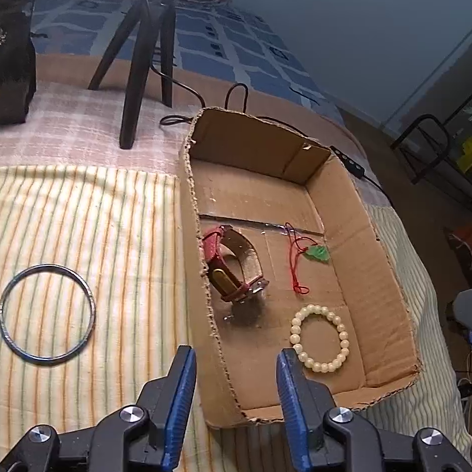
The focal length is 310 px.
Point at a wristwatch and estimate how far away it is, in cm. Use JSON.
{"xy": [234, 288], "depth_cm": 20.7}
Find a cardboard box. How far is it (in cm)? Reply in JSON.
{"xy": [251, 175], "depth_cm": 32.0}
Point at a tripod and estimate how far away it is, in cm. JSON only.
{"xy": [162, 21], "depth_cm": 21.4}
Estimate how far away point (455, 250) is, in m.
1.350
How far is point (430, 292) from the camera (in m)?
0.371
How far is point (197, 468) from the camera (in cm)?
16.9
